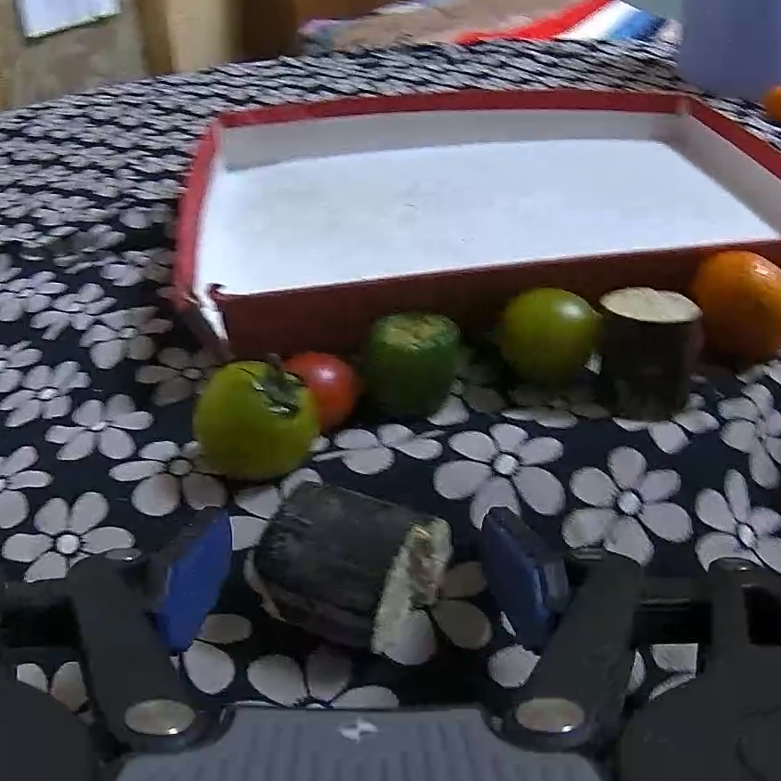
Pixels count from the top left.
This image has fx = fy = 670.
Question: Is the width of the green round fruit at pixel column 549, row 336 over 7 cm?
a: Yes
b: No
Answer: b: No

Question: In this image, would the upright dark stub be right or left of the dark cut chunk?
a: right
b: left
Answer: a: right

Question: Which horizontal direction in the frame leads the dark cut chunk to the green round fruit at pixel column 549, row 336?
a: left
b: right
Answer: b: right

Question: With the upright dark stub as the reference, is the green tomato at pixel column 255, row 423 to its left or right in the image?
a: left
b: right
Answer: a: left

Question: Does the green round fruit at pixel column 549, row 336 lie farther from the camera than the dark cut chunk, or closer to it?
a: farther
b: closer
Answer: a: farther

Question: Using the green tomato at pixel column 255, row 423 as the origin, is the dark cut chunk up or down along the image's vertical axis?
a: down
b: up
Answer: a: down

